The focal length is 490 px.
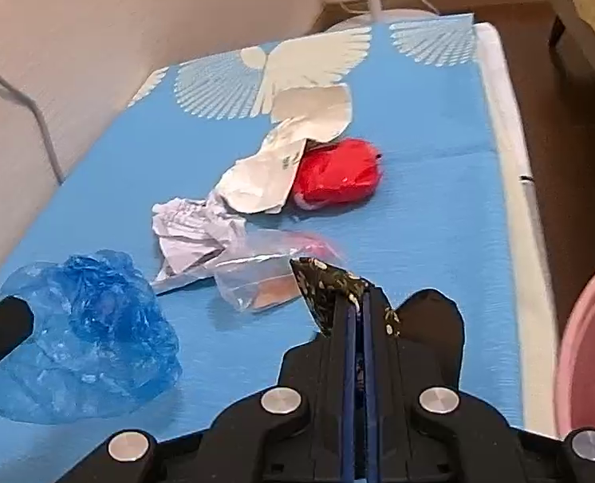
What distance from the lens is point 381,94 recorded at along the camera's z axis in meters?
0.460

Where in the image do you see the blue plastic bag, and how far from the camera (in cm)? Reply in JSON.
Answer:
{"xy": [87, 342], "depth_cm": 21.3}

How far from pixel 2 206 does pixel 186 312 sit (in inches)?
10.48

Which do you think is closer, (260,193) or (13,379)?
(13,379)

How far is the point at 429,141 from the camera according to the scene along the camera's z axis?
0.383 m

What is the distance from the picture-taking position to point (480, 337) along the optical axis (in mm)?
241

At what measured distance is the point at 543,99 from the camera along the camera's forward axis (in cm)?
101.9

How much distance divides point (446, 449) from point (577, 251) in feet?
2.558

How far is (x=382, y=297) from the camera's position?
11.9 cm

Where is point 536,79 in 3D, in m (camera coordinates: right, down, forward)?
(0.588, -0.396, 1.063)

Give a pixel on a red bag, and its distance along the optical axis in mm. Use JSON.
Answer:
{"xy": [342, 174], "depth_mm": 351}

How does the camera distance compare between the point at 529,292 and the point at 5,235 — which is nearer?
the point at 529,292

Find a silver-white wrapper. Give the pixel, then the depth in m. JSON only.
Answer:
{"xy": [278, 166], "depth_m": 0.377}

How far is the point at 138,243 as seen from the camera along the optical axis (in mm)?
403

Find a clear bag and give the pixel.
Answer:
(262, 282)

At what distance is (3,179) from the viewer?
0.442 m

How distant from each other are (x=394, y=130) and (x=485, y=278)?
0.614 ft

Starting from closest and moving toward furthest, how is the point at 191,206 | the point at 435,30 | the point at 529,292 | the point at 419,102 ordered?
the point at 529,292
the point at 191,206
the point at 419,102
the point at 435,30

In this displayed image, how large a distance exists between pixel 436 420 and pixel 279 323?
0.761 feet

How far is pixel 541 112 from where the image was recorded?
0.988m

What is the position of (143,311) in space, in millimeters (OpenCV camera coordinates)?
(-78, 36, 237)
